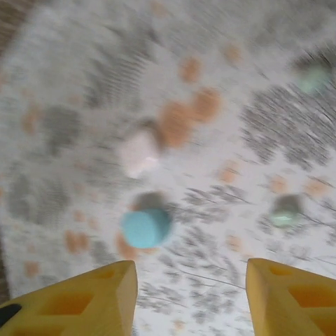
Does the end effector need a leftward or rightward shift to align with the pinkish case at (138,153)?
Answer: left
Sideways, where's the blue case at (146,228) compared to the fingertips?
Answer: 1.7 inches left
Looking down the gripper's axis, how far ahead of the tips is the pinkish case at (138,153)?
Answer: 7.7 inches
